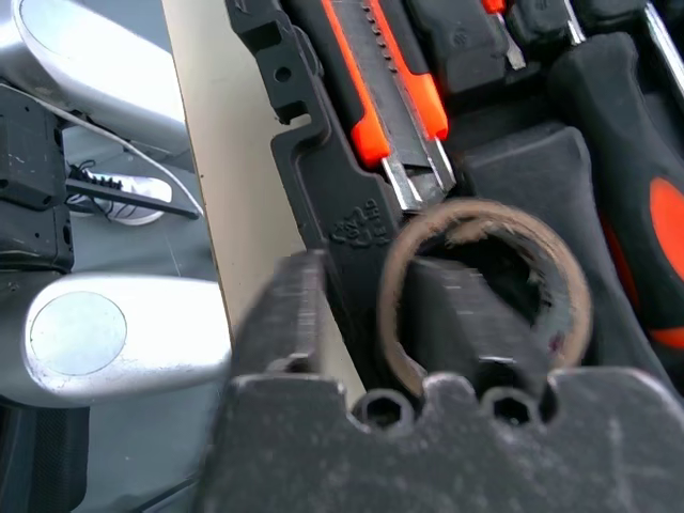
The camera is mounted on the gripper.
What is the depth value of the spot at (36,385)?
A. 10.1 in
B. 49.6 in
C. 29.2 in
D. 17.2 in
A
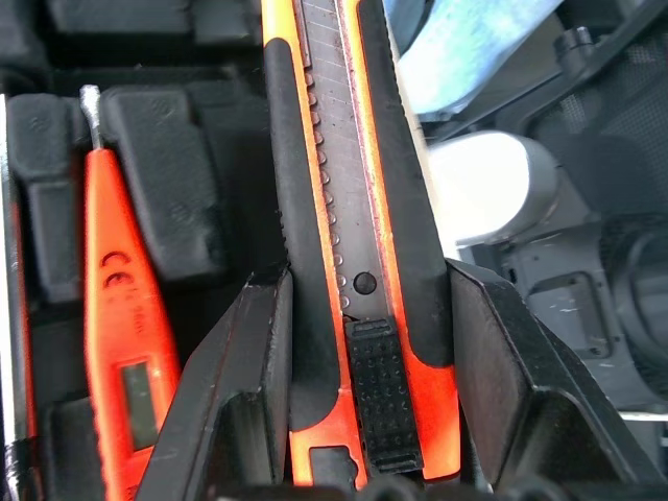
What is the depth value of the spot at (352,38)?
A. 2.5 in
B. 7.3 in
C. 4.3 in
C
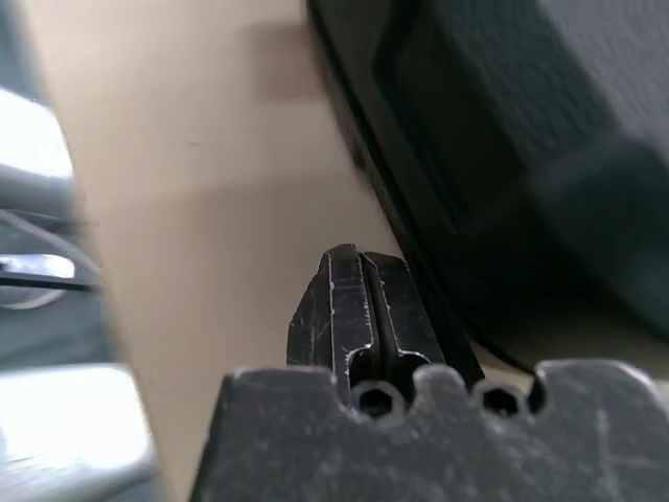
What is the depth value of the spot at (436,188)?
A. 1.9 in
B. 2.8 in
B
